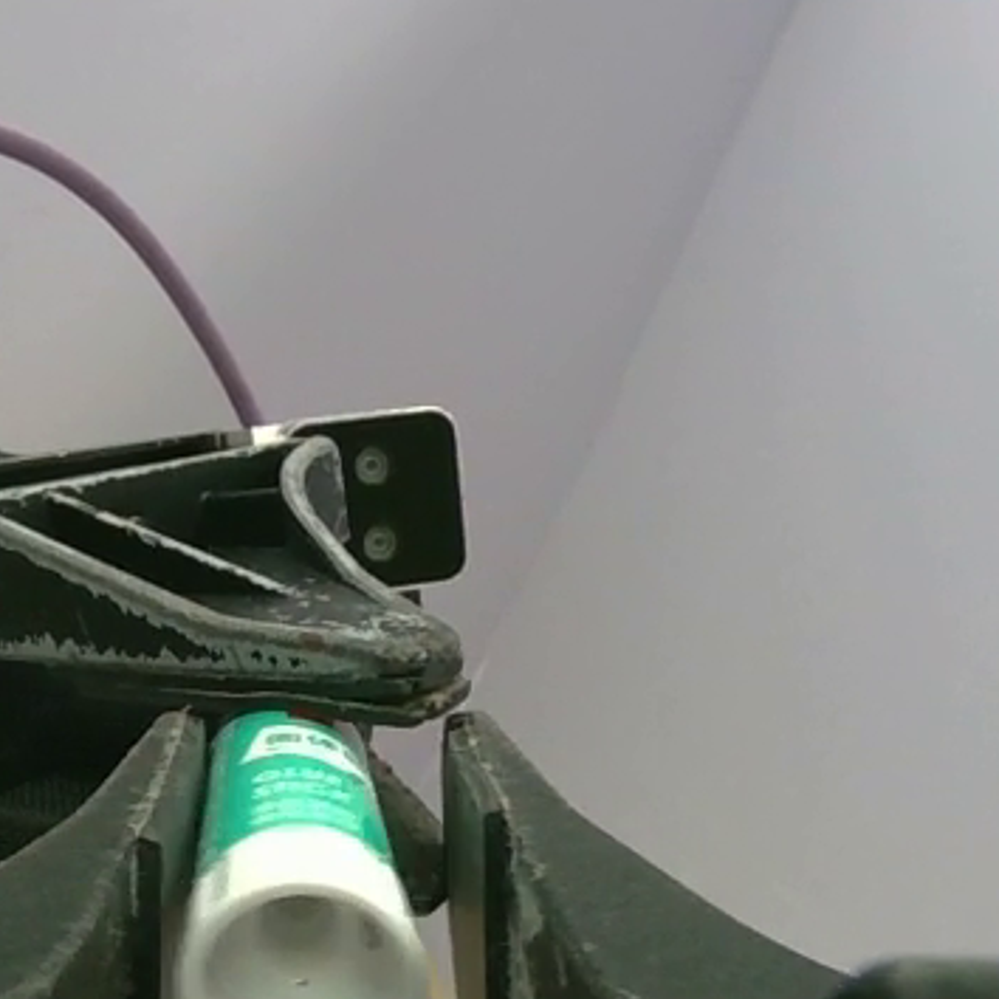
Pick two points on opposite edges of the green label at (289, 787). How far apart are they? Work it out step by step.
Real size ≈ 1.7 cm
Edges: (209, 789), (369, 786)
Size in pixels = √((369 − 209)² + (789 − 786)²) = 160 px
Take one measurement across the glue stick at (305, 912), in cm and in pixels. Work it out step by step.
Real size ≈ 1.9 cm
Edges: (193, 893), (416, 931)
Size in pixels = √((416 − 193)² + (931 − 893)²) = 226 px
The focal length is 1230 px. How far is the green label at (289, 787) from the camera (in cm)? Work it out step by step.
Depth = focal length × real size / size in pixels = 1230 × 1.7 / 160 = 13.1 cm
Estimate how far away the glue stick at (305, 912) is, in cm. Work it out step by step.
Depth = focal length × real size / size in pixels = 1230 × 1.9 / 226 = 10.3 cm
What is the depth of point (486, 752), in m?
0.139
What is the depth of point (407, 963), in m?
0.102
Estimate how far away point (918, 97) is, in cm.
66.6
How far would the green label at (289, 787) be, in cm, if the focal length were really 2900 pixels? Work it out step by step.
Depth = focal length × real size / size in pixels = 2900 × 1.7 / 160 = 30.8 cm
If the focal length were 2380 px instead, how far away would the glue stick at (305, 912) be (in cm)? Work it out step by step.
Depth = focal length × real size / size in pixels = 2380 × 1.9 / 226 = 20.0 cm
